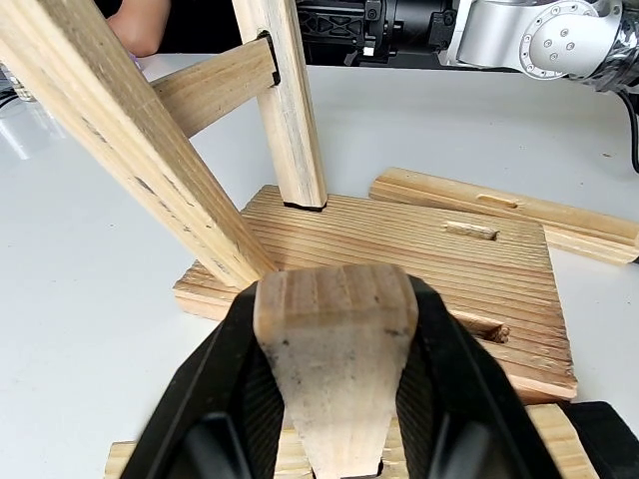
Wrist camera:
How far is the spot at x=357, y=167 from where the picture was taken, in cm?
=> Somewhere near 31.9cm.
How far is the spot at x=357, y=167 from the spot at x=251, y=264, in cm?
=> That's roughly 19.7cm.
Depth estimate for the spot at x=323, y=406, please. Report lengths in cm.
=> It's about 7.7cm away.
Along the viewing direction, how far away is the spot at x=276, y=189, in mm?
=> Estimated at 253mm.
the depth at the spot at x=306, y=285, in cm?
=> Roughly 6.7cm from the viewpoint.
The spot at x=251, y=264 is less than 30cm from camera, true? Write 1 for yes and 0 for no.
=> 1
